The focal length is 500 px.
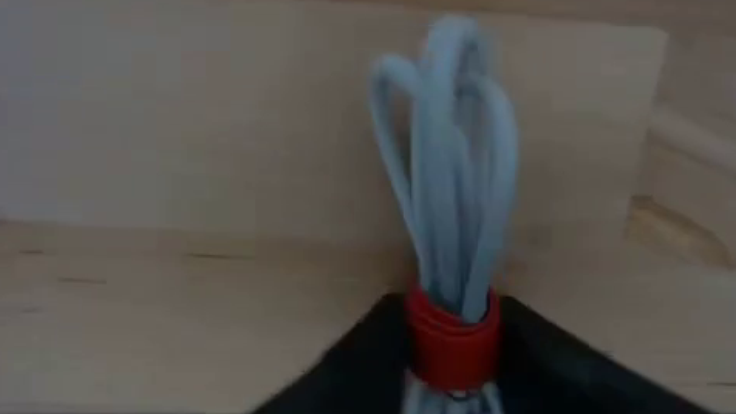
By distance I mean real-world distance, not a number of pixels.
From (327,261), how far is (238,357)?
0.115 ft

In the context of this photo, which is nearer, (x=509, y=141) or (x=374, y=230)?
(x=509, y=141)

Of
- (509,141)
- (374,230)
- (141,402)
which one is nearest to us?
(509,141)

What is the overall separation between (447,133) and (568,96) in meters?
0.031

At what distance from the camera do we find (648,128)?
99 mm

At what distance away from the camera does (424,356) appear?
8.8 cm

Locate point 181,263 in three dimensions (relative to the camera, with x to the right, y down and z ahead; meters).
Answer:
(-0.042, 0.013, 0.117)

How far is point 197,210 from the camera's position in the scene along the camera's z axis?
4.42 inches

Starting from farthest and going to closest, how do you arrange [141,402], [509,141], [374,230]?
[141,402] > [374,230] > [509,141]

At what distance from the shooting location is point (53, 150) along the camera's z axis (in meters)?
0.111

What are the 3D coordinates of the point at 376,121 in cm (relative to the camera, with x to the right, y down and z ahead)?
(0.2, -1.7, 10.0)

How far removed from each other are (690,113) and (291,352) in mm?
104

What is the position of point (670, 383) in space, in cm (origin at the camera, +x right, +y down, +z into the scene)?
(7.7, 4.5, 11.8)

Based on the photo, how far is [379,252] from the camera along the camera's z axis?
112mm

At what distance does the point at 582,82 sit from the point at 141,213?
0.319 feet

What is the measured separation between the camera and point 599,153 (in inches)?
4.01

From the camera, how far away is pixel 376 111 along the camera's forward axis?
99 millimetres

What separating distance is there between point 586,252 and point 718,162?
0.108ft

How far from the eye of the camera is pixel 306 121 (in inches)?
4.10

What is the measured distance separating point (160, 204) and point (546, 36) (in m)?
0.087

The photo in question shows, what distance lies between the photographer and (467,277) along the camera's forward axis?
9.1cm

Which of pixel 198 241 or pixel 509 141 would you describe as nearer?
pixel 509 141

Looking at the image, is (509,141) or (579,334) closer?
(509,141)
